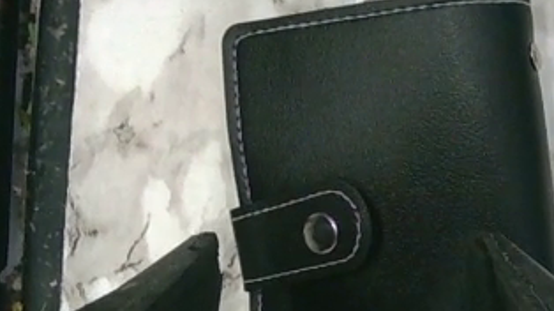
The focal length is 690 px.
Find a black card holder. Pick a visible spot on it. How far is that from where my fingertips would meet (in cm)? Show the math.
Where the fingertips would meet: pixel (345, 251), depth ≈ 14.9 cm
Black card holder: pixel (389, 133), depth ≈ 15.9 cm
Forward = object depth - fingertip depth = 15.9 - 14.9 = 1.0 cm
Right of the fingertips ≈ 1.0 cm
Down from the fingertips ≈ -2.6 cm
Total distance = √(forward² + right² + down²) = √(1.0² + 1.0² + (-2.6)²) = 3.0 cm
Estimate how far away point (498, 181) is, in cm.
15.4
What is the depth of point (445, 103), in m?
0.156
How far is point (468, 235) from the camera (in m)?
0.156
